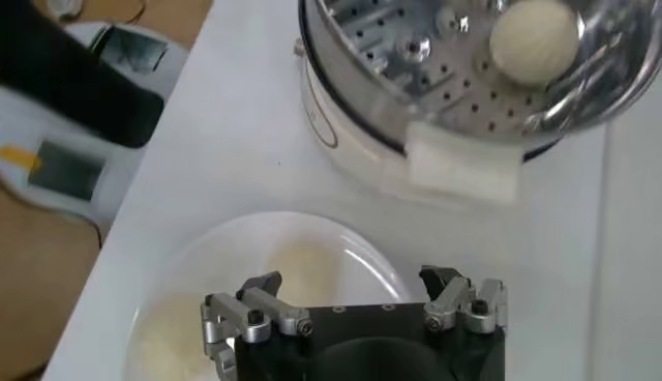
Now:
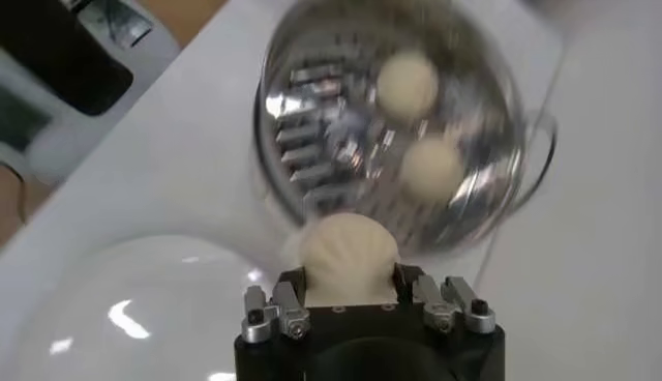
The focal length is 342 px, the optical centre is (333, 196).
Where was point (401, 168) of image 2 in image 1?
[492, 49]
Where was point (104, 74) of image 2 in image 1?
[137, 103]
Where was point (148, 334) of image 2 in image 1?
hidden
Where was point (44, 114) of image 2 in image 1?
[96, 160]
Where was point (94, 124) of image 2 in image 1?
[142, 155]
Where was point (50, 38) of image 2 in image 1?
[79, 81]
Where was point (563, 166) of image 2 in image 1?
out of view
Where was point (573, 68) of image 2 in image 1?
out of view
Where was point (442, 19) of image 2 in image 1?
out of view
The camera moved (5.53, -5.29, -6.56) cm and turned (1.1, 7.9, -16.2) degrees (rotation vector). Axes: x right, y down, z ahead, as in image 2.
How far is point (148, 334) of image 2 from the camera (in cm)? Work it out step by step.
Match in image 1: hidden, so can't triangulate
Estimated depth ~ 42.2 cm
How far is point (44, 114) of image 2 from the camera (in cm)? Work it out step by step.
Match in image 1: (96, 160)
Lens distortion: small
Corrected for the turn = (96, 160) rotated by (-1.1, -7.9, 16.2) degrees = (42, 84)
Parallax in y = 84 - 114 = -30 px
Pixels from centre = 84 - 196 = -112 px
Depth = (focal length * move down - pixels from centre * move ahead) / parallax = (342 * (-5.29) - (-112) * (-6.56)) / (-30) = (-1809.18 - 734.72) / (-30) = -2543.9 / (-30) = 84.8 cm
